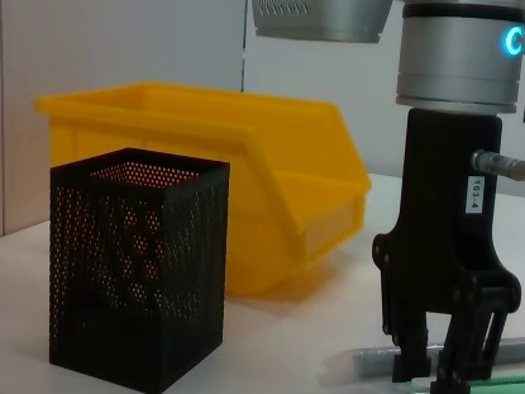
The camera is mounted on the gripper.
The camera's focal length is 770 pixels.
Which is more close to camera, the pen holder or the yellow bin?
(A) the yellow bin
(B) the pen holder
B
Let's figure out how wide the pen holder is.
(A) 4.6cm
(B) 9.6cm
B
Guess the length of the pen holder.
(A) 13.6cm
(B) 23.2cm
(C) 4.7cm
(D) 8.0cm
A
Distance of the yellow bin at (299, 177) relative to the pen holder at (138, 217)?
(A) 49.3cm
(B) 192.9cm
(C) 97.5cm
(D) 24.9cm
D
